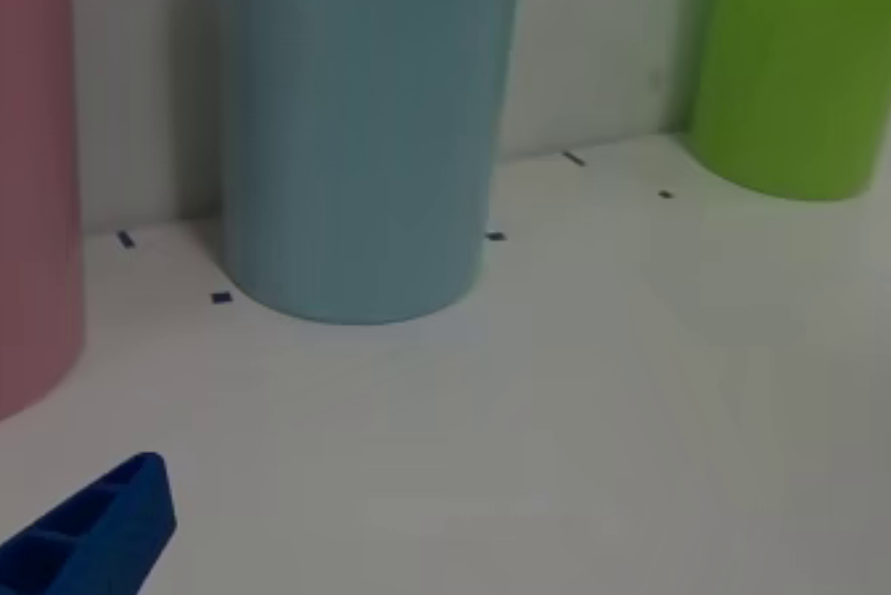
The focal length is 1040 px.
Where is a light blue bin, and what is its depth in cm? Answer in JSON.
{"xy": [368, 46], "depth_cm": 49.1}
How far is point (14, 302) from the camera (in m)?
0.442
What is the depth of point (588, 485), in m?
0.473
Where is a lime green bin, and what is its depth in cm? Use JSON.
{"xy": [818, 9], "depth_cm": 72.6}
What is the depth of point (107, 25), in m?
0.567
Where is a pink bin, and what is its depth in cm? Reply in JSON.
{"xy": [11, 297], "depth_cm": 44.0}
